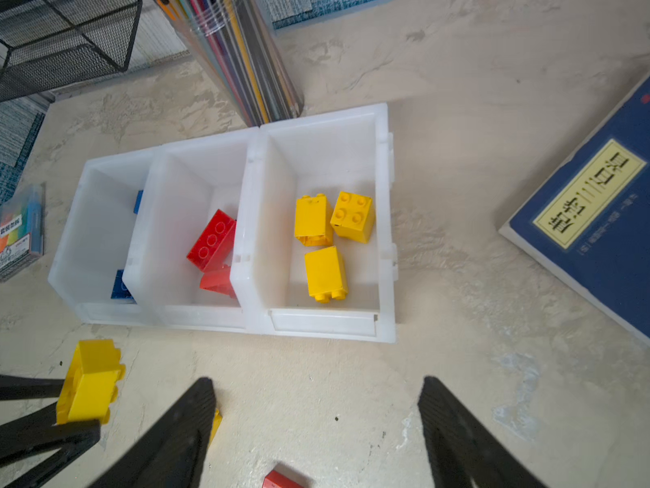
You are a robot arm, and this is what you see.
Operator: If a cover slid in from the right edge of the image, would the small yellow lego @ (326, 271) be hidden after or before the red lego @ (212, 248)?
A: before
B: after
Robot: A: before
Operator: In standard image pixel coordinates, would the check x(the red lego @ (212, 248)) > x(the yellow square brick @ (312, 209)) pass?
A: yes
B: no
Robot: B: no
